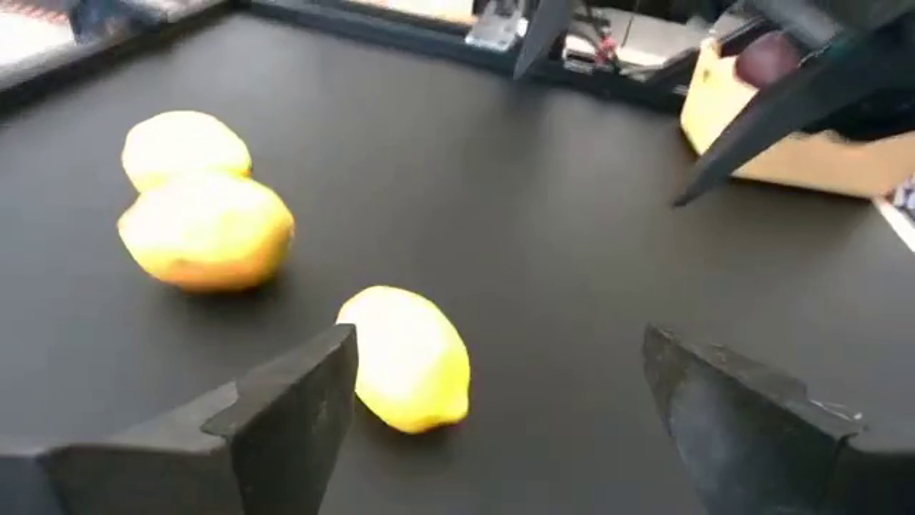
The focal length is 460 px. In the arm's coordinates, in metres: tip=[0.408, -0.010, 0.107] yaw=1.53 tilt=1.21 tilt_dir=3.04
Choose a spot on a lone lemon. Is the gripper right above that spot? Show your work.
Lone lemon: at (409, 358)
Spot straight below the gripper: below the picture
Error right in the picture ≈ -0.020 m
Error up in the picture ≈ 0.046 m
Picture right, in the arm's axes = (cos(yaw), sin(yaw)) = (cos(1.53), sin(1.53)) = (0.041, 0.999)
Picture up, in the arm's axes = (-sin(yaw), cos(yaw)) = (-0.999, 0.041)
Move = error right × picture right + error up × picture up = -0.020 × (0.041, 0.999) + 0.046 × (-0.999, 0.041) = (-0.047, -0.018) m
Goal = tip + move = (0.408, -0.010) + (-0.047, -0.018) = (0.361, -0.028) m
Distance to move = √((-0.047)² + (-0.018)²) = 0.050 m
Lined up (within 0.02 m)? 0.050 ≥ 0.02, so no
